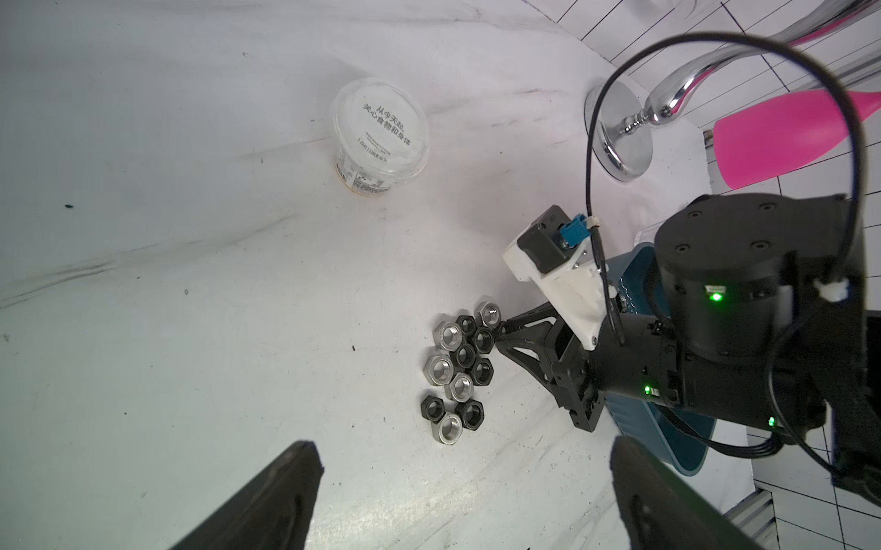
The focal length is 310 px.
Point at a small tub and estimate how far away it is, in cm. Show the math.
Pixel: (381, 123)
Opposite edges: (337, 139), (428, 133)
Size in pixels = sqrt((428 - 337)^2 + (139 - 133)^2) = 91 px
Actual size: about 6.7 cm
Depth = focal length * actual size / size in pixels = 310 * 6.7 / 91 = 22.8 cm
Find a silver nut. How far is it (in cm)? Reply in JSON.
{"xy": [438, 365], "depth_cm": 27.8}
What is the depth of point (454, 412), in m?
0.281
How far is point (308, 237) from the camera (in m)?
0.238
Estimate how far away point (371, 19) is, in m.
0.296
